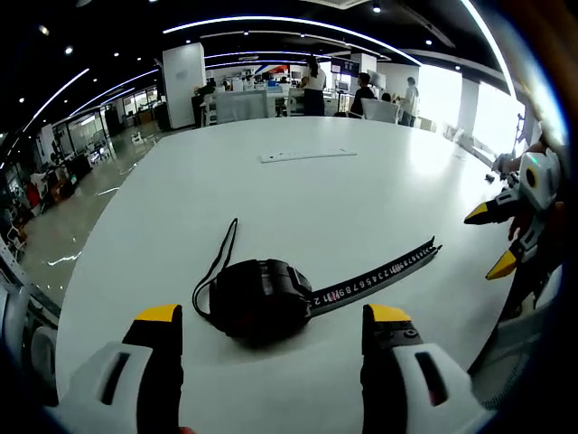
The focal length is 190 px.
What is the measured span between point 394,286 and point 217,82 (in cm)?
688.0

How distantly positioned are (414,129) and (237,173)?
59.67 inches

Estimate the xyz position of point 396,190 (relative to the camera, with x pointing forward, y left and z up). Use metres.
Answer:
(0.385, -0.267, 0.070)

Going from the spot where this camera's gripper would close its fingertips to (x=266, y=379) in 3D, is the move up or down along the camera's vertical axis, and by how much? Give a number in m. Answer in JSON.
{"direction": "down", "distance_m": 0.092}

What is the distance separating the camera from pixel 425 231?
282mm

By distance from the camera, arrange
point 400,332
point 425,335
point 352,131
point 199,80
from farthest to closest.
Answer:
point 199,80, point 352,131, point 425,335, point 400,332

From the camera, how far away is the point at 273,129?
74.7cm

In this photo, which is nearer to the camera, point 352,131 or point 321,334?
point 321,334

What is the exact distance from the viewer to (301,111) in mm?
2931

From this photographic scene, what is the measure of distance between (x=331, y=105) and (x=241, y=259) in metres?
3.788

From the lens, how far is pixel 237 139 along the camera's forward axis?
650 millimetres

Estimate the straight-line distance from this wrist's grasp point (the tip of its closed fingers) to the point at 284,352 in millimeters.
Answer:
84

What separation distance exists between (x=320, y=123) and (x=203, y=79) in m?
5.065

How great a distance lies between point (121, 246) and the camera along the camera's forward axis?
0.257 metres

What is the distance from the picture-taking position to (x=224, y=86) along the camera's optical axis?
4608 millimetres

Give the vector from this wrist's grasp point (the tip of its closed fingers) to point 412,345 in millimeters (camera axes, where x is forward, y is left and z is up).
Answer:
(-66, -48, 9)

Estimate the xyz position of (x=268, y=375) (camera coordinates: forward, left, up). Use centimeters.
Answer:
(13.9, 1.2, -14.8)

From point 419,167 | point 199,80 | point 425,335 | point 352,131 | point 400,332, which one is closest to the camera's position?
point 400,332

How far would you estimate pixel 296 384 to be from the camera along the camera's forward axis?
0.430 ft

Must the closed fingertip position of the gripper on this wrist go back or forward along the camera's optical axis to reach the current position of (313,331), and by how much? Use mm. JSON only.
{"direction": "forward", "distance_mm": 59}

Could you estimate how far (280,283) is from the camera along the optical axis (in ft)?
0.447

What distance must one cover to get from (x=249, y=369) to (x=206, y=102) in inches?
124.71

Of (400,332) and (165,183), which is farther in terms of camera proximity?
(165,183)

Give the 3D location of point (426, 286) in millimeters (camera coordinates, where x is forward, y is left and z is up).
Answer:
(200, -204, -92)

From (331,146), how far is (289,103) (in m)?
2.928

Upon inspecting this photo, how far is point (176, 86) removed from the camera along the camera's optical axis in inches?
146.51
